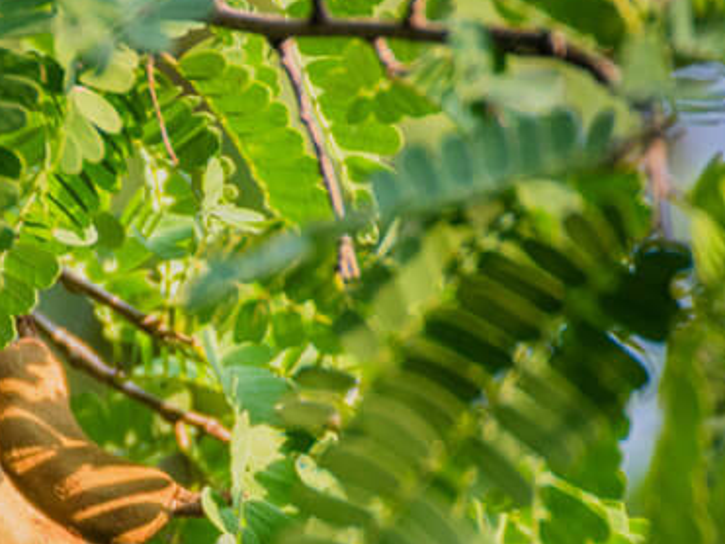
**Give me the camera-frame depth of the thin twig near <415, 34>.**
Estimated at 49.0 centimeters.

